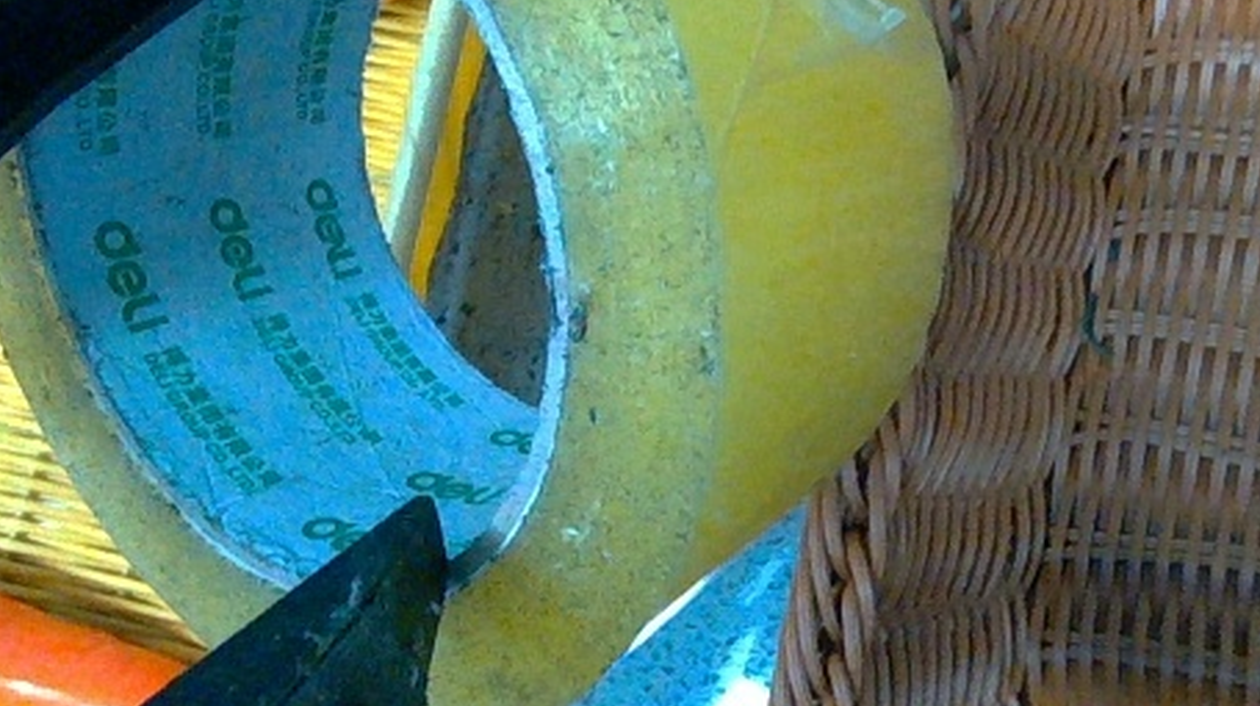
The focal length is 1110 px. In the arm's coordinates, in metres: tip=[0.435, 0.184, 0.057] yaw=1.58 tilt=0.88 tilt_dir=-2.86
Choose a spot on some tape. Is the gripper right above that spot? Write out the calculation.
Tape: at (710, 131)
Where the gripper would land: (1028, 593)
Error right in the picture ~ -0.006 m
Error up in the picture ~ 0.027 m
Picture right, in the arm's axes = (cos(yaw), sin(yaw)) = (cos(1.58), sin(1.58)) = (-0.009, 1.000)
Picture up, in the arm's axes = (-sin(yaw), cos(yaw)) = (-1.000, -0.009)
Move = error right * picture right + error up * picture up = -0.006 * (-0.009, 1.000) + 0.027 * (-1.000, -0.009) = (-0.027, -0.006) m
Goal = tip + move = (0.435, 0.184) + (-0.027, -0.006) = (0.408, 0.178) m
Length of the move = sqrt((-0.027)**2 + (-0.006)**2) = 0.028 m
Lined up (within 0.02 m)? 0.028 >= 0.02, so no
